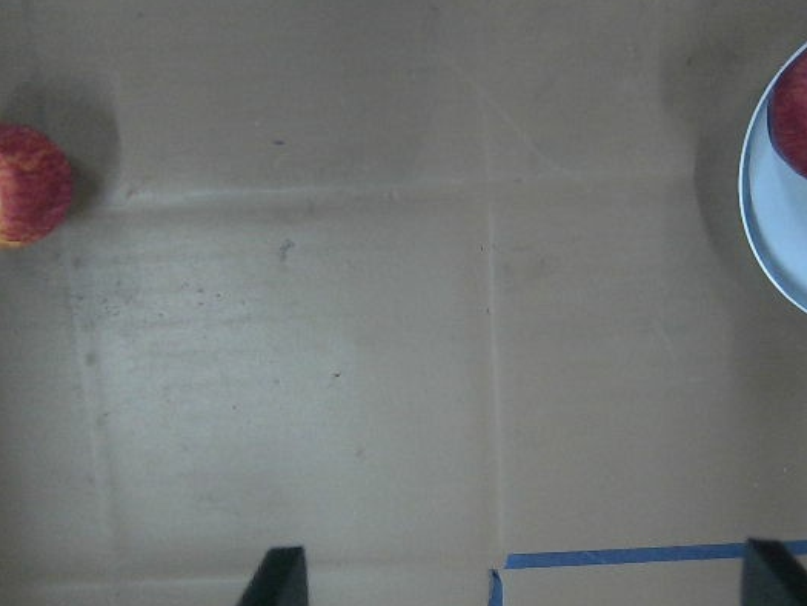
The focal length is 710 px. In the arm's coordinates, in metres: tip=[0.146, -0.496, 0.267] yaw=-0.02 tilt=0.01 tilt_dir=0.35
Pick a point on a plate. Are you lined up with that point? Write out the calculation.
Plate: at (787, 209)
Where the gripper would land: (487, 355)
Gap right in the image ≈ 0.175 m
Gap up in the image ≈ 0.083 m
Image right, in the arm's axes = (cos(yaw), sin(yaw)) = (cos(-0.02), sin(-0.02)) = (1.000, -0.020)
Image up, in the arm's axes = (-sin(yaw), cos(yaw)) = (0.020, 1.000)
Move = gap right × image right + gap up × image up = 0.175 × (1.000, -0.020) + 0.083 × (0.020, 1.000) = (0.177, 0.080) m
Goal = tip + move = (0.146, -0.496) + (0.177, 0.080) = (0.323, -0.416) m
Length of the move = √(0.177² + 0.080²) = 0.194 m
Lined up (within 0.02 m)? 0.194 ≥ 0.02, so no
